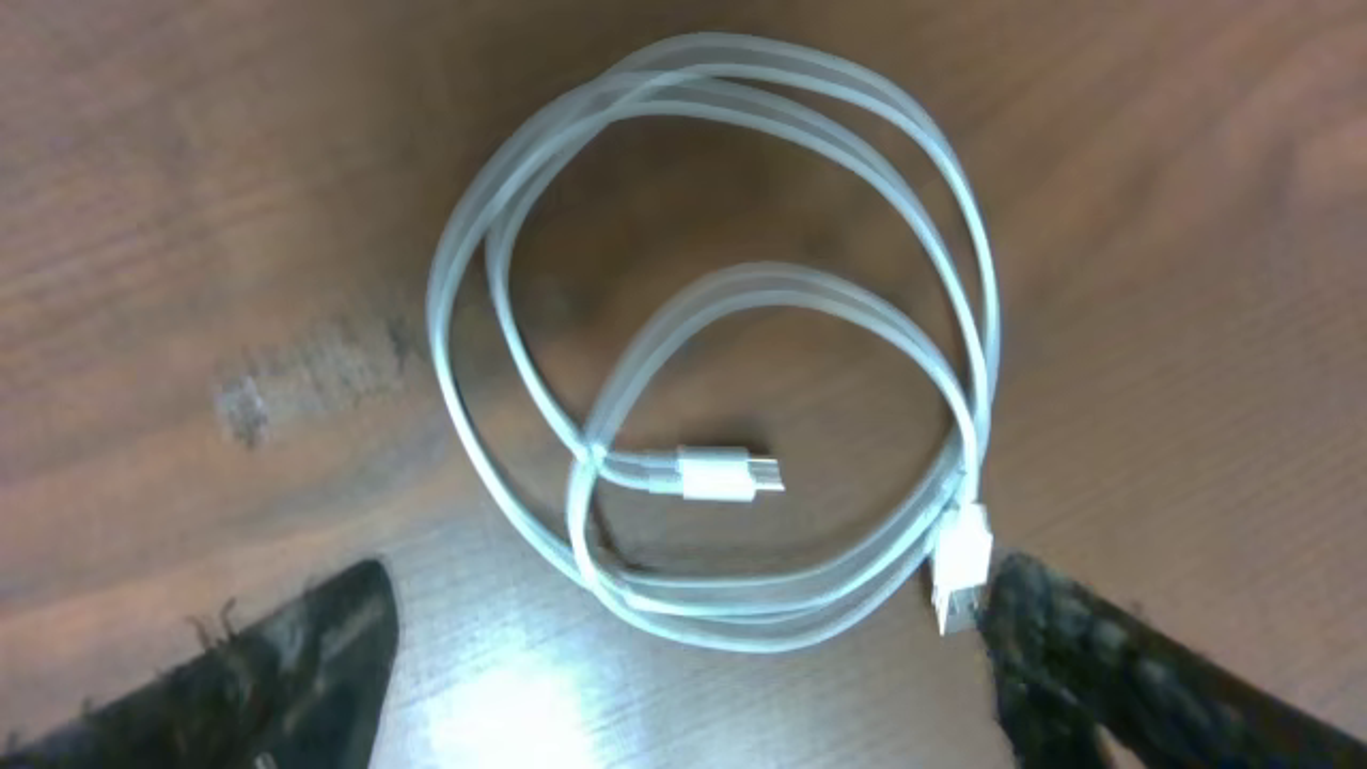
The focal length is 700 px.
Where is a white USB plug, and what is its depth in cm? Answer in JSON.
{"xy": [962, 558], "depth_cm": 17.6}
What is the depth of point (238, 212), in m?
0.154
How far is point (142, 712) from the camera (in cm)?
6.5
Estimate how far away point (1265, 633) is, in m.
0.187
